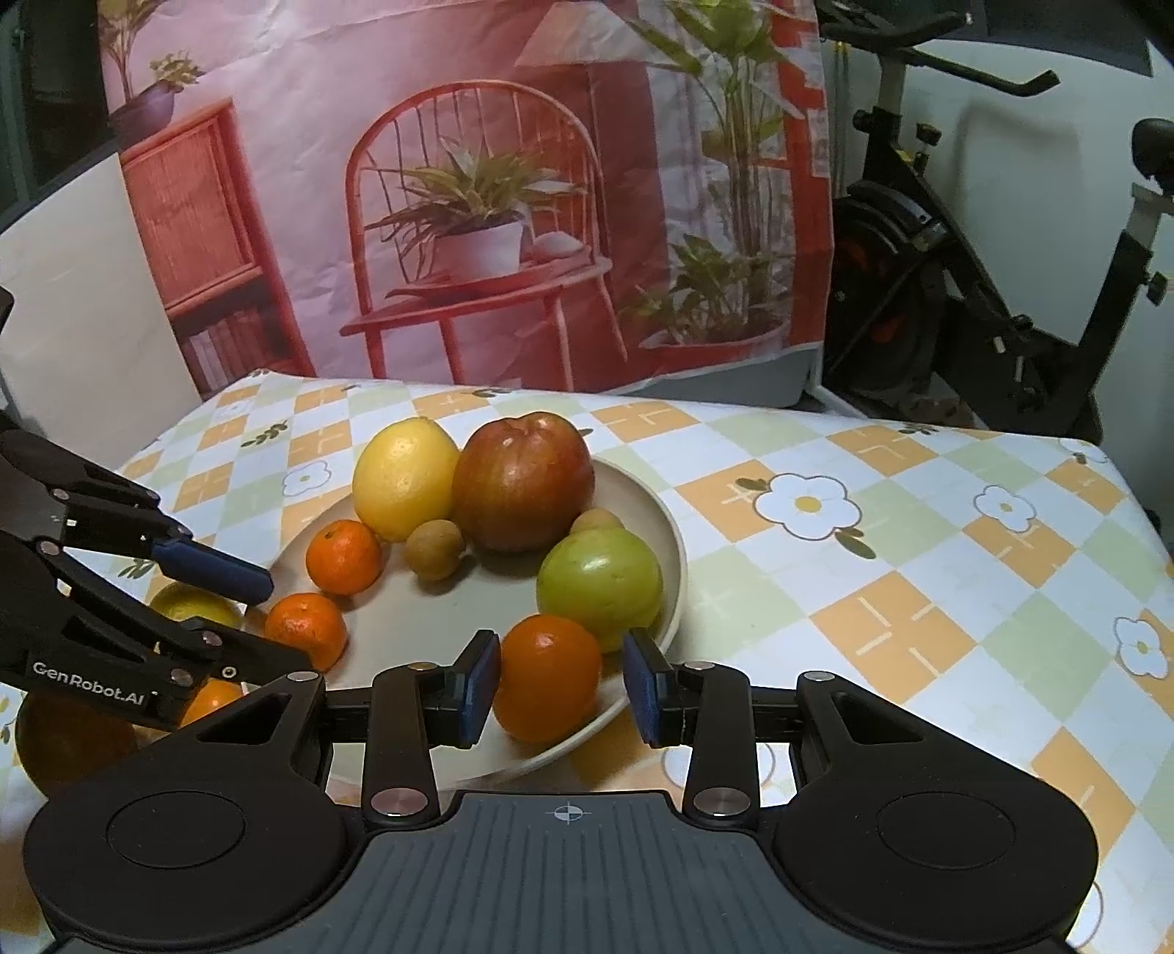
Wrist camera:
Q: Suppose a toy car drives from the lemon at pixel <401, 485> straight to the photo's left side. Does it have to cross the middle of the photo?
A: no
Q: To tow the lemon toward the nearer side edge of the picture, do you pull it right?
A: no
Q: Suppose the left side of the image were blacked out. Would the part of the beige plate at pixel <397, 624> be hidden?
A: yes
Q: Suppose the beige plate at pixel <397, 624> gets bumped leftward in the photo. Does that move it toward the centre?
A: no
